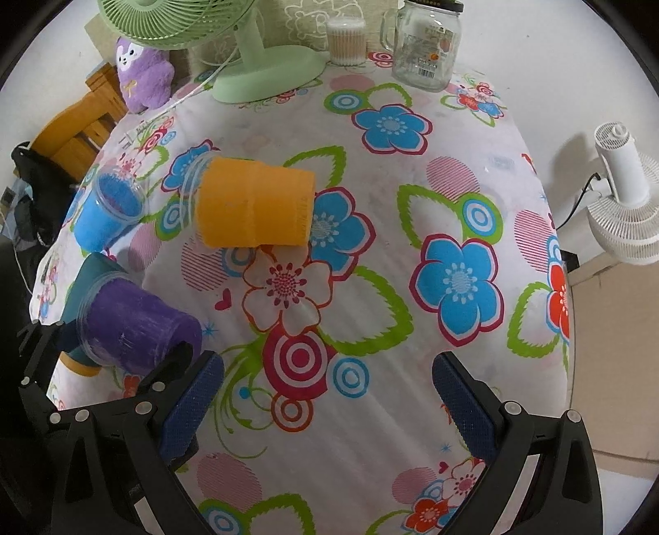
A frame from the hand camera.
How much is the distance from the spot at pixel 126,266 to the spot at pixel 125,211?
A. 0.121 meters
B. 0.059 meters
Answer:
B
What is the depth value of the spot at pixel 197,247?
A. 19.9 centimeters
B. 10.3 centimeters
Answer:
A
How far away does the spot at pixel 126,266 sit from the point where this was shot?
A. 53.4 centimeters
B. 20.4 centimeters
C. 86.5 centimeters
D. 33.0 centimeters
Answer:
B
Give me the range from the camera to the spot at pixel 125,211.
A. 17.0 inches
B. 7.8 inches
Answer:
B
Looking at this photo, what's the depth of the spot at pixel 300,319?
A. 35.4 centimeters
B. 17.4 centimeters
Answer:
B
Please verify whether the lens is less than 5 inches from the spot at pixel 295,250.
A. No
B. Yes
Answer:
A
